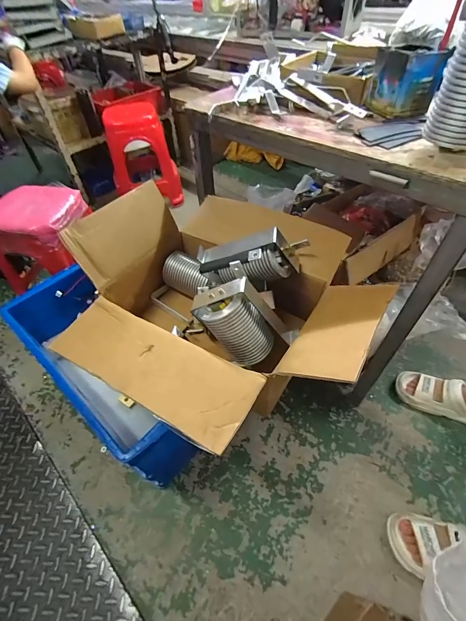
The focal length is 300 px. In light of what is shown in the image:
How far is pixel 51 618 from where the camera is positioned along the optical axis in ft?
2.380

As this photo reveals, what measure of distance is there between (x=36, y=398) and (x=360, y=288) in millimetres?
1167

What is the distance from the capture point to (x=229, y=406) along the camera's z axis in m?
0.460

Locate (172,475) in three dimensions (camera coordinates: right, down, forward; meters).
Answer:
(-0.180, 0.495, 0.899)

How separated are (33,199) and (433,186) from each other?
1186 millimetres

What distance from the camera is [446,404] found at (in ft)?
3.042

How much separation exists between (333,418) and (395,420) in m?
0.194

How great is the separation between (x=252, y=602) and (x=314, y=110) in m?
1.146

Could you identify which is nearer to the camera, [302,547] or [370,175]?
[370,175]

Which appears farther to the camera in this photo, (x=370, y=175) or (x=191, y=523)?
(x=191, y=523)

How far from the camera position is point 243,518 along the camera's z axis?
82.2cm

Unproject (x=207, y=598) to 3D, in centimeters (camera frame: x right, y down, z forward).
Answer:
(-6.2, 69.8, 72.7)

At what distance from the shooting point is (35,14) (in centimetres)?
140.0

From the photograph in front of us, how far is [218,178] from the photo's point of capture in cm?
198.6

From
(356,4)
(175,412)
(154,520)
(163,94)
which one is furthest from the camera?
(163,94)

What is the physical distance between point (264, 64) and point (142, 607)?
55.58 inches

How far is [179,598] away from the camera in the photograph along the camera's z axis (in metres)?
0.725

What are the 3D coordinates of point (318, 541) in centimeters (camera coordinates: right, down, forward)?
(22.3, 60.3, 78.5)

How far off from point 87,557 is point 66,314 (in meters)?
0.691

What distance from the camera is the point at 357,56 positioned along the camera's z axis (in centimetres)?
76.4

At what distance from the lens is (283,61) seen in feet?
2.691

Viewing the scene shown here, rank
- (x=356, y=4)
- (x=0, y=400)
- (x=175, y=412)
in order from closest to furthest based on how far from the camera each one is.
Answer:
(x=175, y=412), (x=0, y=400), (x=356, y=4)

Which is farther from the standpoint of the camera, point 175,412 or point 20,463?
point 20,463
